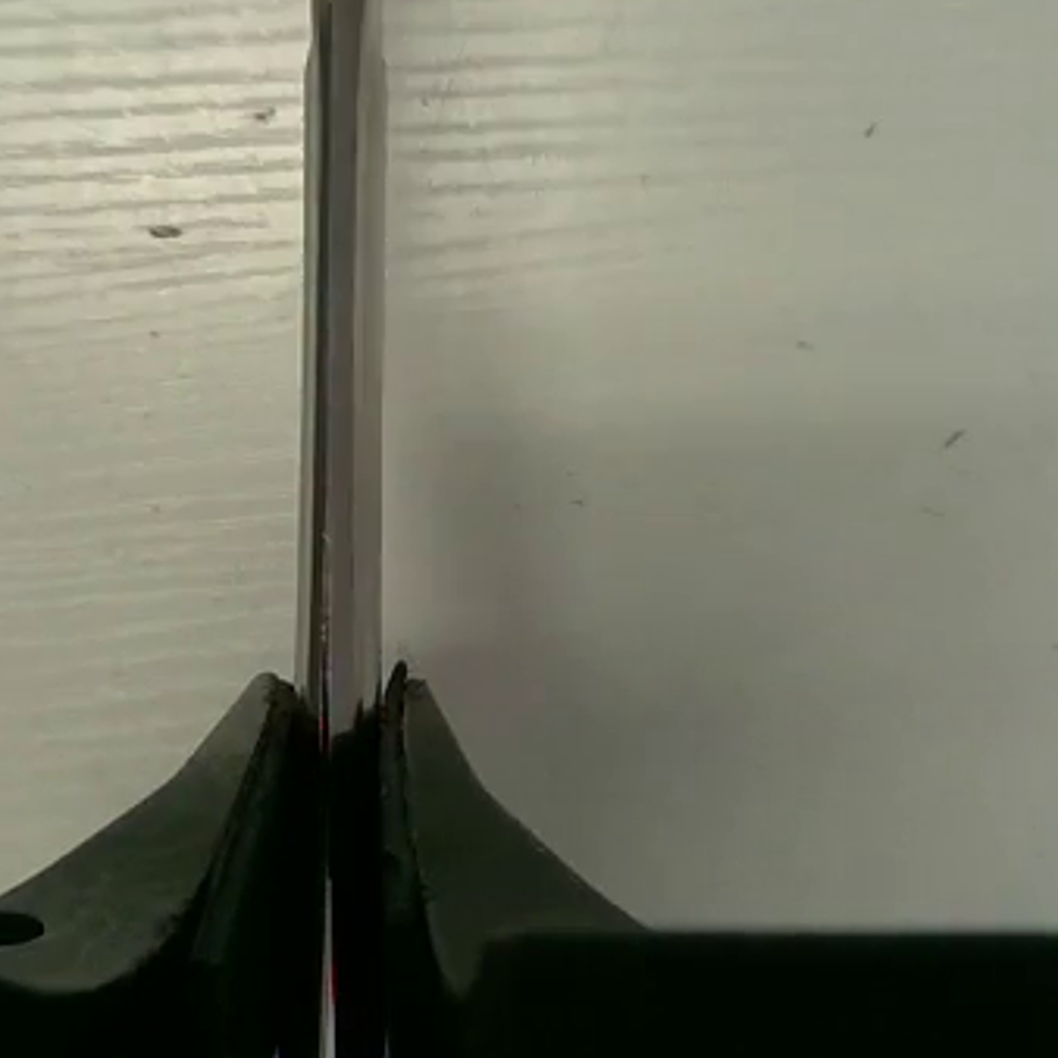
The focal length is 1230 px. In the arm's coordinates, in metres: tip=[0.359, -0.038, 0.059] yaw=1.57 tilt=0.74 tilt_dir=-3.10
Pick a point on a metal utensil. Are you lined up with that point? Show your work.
Metal utensil: at (342, 273)
Spot straight below the gripper: (367, 632)
Gap right in the picture ≈ -0.004 m
Gap up in the picture ≈ 0.055 m
Picture right, in the arm's axes = (cos(yaw), sin(yaw)) = (cos(1.57), sin(1.57)) = (0.001, 1.000)
Picture up, in the arm's axes = (-sin(yaw), cos(yaw)) = (-1.000, 0.001)
Move = gap right × picture right + gap up × picture up = -0.004 × (0.001, 1.000) + 0.055 × (-1.000, 0.001) = (-0.055, -0.004) m
New position = tip + move = (0.359, -0.038) + (-0.055, -0.004) = (0.304, -0.042) m
Length of the move = √((-0.055)² + (-0.004)²) = 0.055 m
Lined up (within 0.02 m)? 0.055 ≥ 0.02, so no
